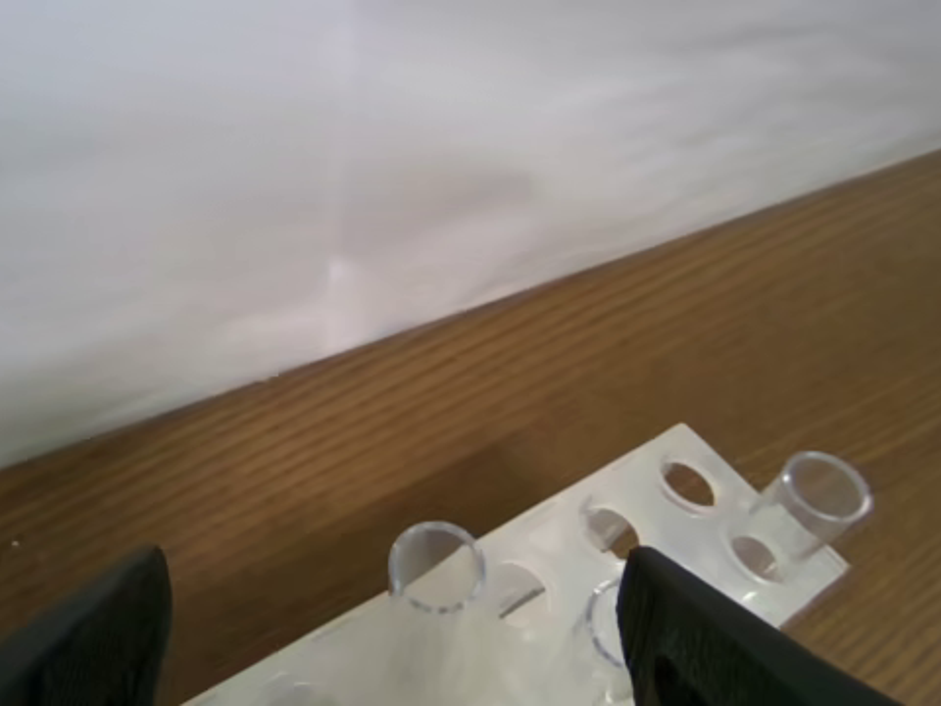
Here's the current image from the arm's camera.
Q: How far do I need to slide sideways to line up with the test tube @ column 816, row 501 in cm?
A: right 9.3
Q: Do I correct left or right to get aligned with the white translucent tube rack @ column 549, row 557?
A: right
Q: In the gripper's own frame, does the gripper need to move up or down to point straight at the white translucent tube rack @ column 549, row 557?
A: down
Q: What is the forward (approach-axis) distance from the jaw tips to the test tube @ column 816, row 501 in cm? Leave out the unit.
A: 4.8
